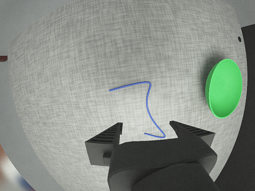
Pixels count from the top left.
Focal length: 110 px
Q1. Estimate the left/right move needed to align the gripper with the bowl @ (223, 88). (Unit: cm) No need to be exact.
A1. 24 centimetres right

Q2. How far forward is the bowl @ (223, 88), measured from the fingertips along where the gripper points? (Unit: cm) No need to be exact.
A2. 9 centimetres

